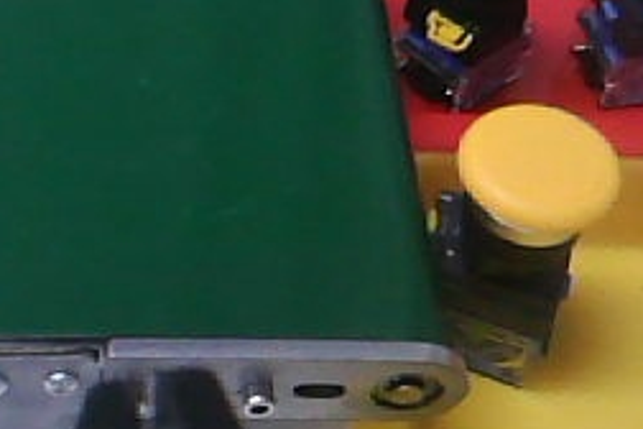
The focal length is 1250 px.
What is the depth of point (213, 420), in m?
0.102
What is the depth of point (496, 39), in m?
0.381
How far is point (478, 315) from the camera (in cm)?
32.6
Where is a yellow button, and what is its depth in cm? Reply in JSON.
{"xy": [539, 167], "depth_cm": 29.6}
